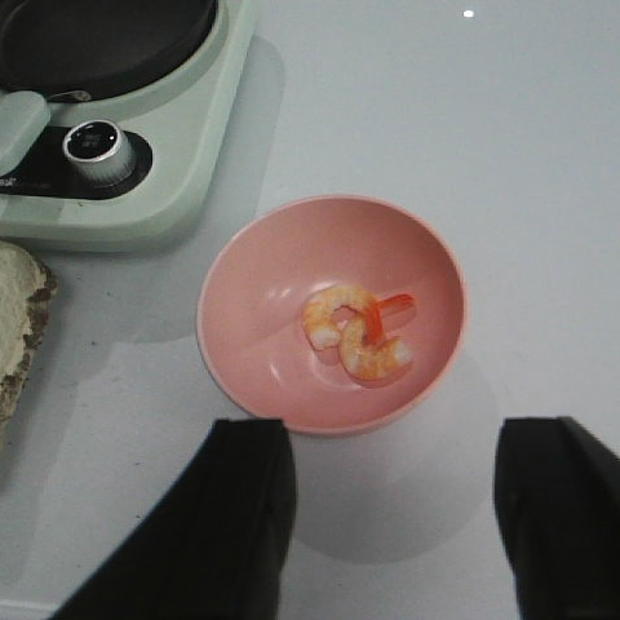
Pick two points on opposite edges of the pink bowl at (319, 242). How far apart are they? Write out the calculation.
Actual size ≈ 13.4 cm
Edge pixels: (198, 315), (465, 315)
Size in pixels = 465 - 198 = 267 px
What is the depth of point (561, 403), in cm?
34.7
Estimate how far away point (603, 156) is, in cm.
43.7
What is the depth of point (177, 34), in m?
0.400
